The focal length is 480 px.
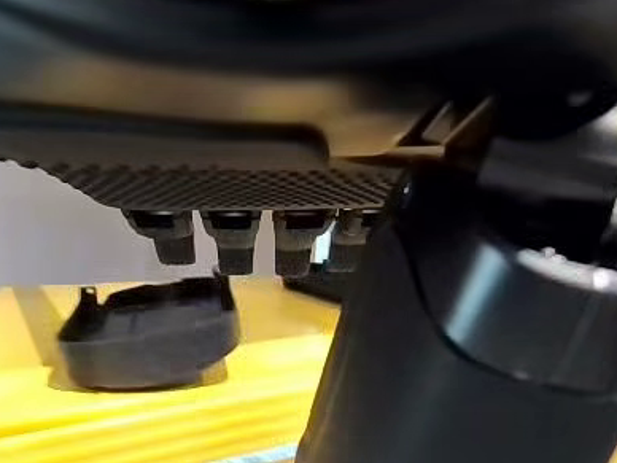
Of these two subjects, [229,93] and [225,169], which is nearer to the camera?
[229,93]

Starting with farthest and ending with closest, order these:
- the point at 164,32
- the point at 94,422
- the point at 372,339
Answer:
the point at 94,422
the point at 372,339
the point at 164,32

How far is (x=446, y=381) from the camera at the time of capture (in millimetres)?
62

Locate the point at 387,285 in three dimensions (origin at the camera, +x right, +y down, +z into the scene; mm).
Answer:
(11, 8, 70)

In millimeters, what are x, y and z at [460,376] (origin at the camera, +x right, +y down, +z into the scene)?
(19, 19, 62)

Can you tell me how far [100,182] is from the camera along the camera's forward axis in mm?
87

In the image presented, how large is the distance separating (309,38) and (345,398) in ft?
0.17

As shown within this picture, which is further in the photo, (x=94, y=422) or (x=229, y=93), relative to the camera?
(x=94, y=422)

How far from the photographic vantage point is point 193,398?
0.984ft

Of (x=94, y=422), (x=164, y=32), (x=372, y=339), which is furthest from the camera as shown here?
(x=94, y=422)

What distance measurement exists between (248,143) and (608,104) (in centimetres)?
4.2

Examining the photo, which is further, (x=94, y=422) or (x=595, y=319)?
(x=94, y=422)

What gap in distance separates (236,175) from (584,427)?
0.210ft

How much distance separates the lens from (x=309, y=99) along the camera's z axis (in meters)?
0.06

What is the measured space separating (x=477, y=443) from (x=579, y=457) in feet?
0.04

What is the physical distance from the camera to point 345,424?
7.4 centimetres

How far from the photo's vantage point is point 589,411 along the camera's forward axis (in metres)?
0.06

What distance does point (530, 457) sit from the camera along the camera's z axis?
0.205 feet

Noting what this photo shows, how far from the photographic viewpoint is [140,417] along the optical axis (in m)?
0.28

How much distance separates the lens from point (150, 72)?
2.10 inches

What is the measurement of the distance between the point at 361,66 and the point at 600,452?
0.06 m

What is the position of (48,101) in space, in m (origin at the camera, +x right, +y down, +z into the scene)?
(-0.029, -0.014, 0.055)
